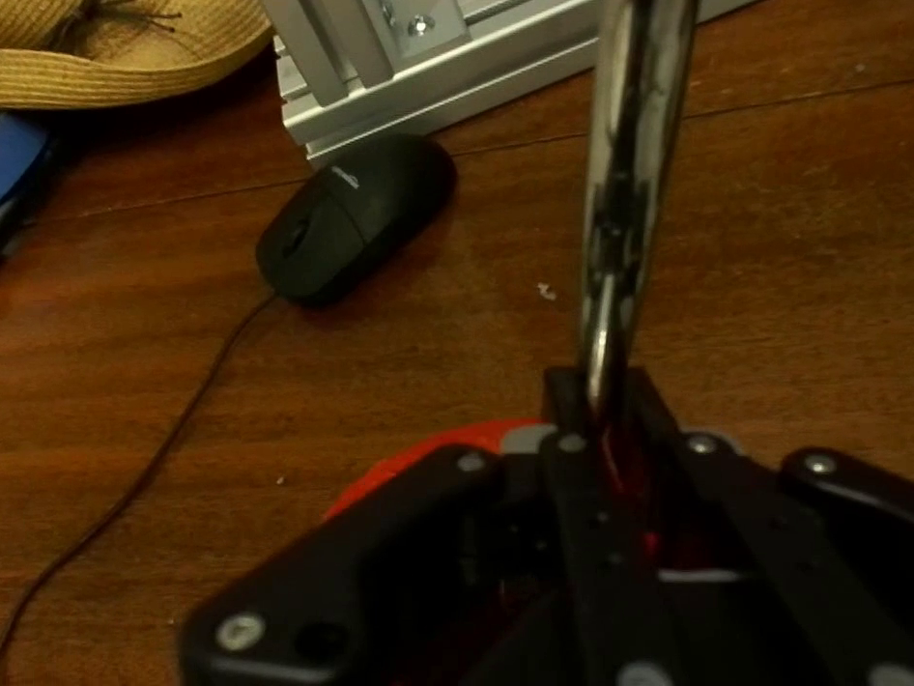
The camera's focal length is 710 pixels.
**For reaching the straw hat, does the black mouse go up or down in the picture?**
up

**Getting the straw hat to the black mouse means moving it which way on screen, right or left?**
right

**Is the black mouse too wide to fit in the gripper, which opens to 11 centimeters? (yes/no)**
No

